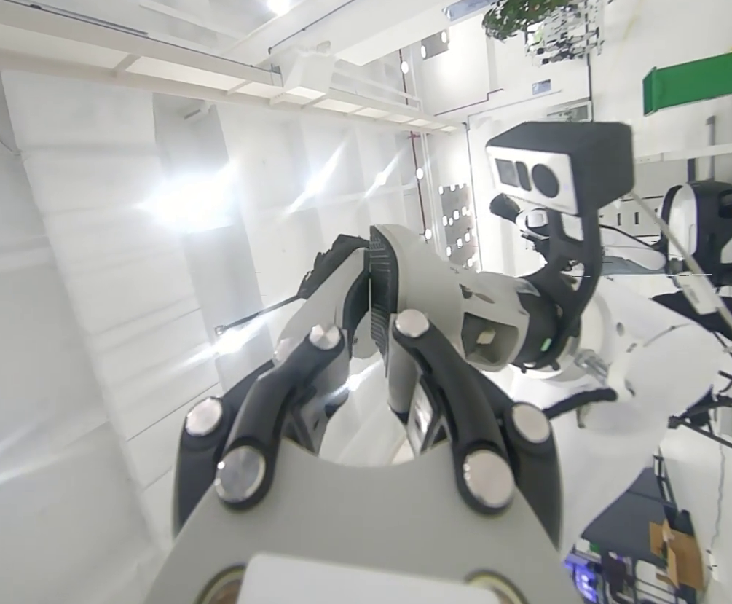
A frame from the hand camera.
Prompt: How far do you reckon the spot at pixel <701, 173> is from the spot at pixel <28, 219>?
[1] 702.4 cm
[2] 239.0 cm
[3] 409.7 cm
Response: 1

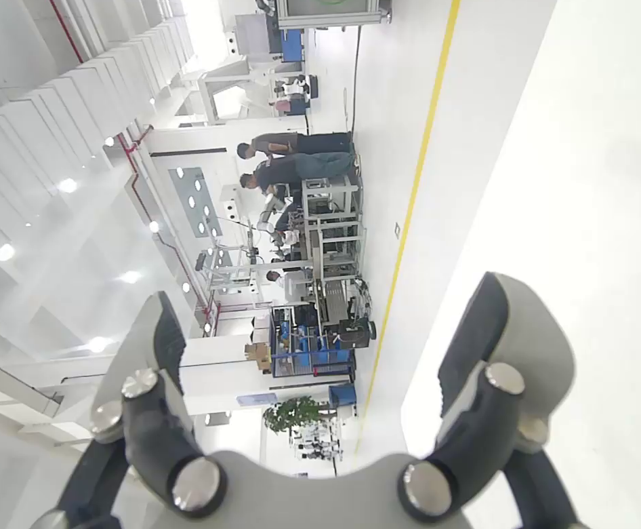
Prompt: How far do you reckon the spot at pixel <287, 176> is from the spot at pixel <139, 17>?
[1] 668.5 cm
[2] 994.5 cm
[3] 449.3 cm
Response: 3

